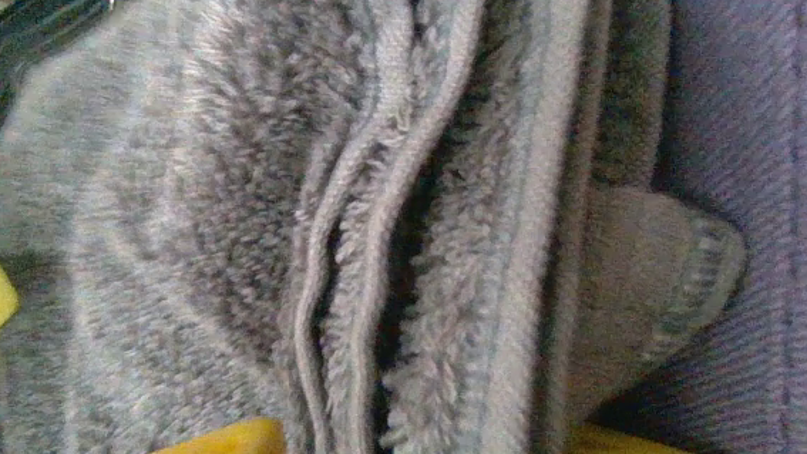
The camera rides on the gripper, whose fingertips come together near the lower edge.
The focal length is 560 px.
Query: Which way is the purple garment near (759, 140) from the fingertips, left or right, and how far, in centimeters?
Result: Right 4.3 centimeters.
